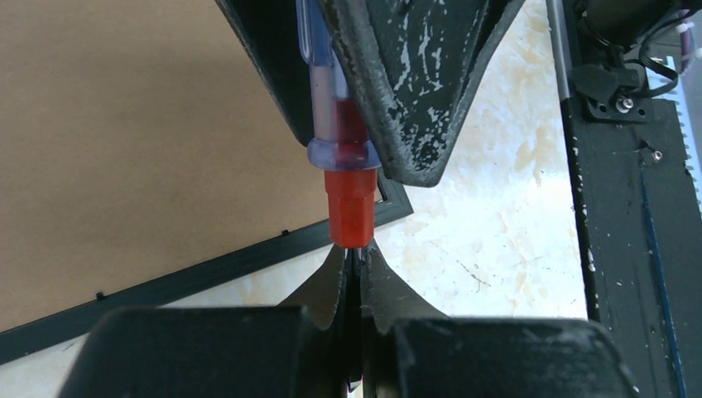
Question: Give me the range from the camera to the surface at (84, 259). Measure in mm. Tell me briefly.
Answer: Around 216mm.

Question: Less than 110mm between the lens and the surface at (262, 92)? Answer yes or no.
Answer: No.

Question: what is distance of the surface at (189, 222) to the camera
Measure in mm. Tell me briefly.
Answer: Roughly 231mm from the viewpoint.

